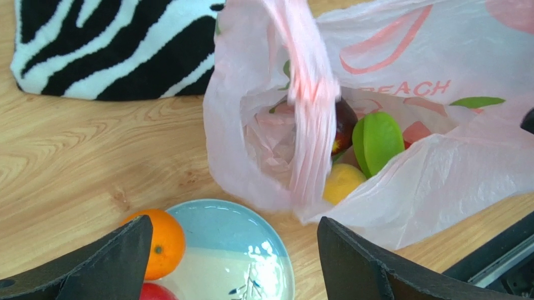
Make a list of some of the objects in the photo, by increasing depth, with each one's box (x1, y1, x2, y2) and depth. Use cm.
- orange fruit: [122, 209, 186, 280]; 33.0 cm
- green fruit: [352, 112, 405, 178]; 37.3 cm
- yellow fruit: [323, 163, 366, 205]; 39.0 cm
- zebra print cloth: [11, 0, 224, 101]; 41.7 cm

